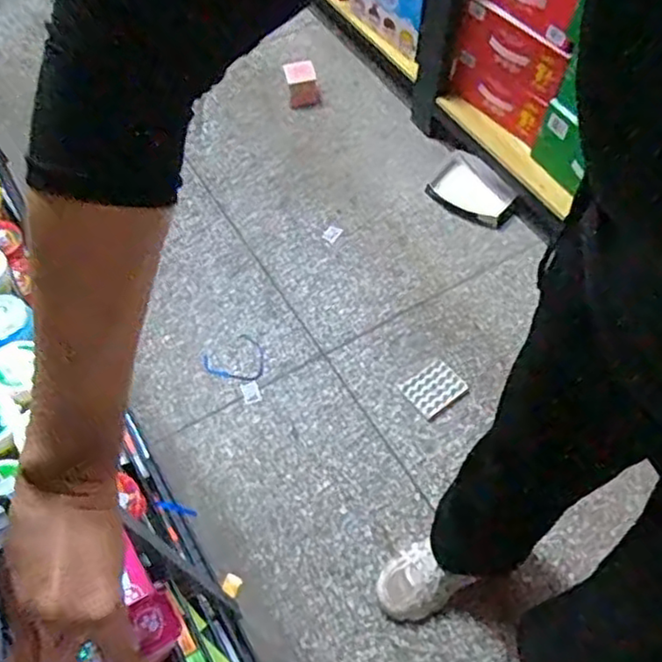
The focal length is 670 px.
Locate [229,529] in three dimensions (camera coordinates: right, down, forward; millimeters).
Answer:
(-191, 371, 1239)

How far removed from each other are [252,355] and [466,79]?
2.628 feet

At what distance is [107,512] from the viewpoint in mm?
366

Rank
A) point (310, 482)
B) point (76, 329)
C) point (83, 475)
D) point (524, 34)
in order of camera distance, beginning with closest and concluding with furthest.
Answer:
point (76, 329)
point (83, 475)
point (310, 482)
point (524, 34)

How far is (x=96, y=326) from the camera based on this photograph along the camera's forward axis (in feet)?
1.102

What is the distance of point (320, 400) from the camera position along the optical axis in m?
1.378

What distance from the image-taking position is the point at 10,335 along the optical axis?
0.588 meters

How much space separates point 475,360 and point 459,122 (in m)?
0.626

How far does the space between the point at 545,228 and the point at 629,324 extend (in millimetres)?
824

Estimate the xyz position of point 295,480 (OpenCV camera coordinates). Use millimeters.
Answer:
(-70, 289, 1290)

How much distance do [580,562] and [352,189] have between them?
3.196 feet

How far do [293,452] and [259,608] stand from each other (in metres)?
0.299

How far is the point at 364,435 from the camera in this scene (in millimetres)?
1336

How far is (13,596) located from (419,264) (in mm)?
1290

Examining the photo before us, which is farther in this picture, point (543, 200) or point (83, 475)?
point (543, 200)

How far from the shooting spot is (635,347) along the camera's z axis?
2.850ft

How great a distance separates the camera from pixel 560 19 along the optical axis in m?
1.333

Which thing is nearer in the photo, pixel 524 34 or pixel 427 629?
pixel 427 629

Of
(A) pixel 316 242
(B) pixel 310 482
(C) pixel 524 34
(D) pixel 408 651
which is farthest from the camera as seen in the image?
(A) pixel 316 242

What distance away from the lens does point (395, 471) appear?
4.262 ft

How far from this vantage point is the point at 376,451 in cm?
131.9

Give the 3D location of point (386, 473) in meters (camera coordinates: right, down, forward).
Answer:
(0.104, 0.274, 1.296)

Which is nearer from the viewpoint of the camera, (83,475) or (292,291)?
(83,475)
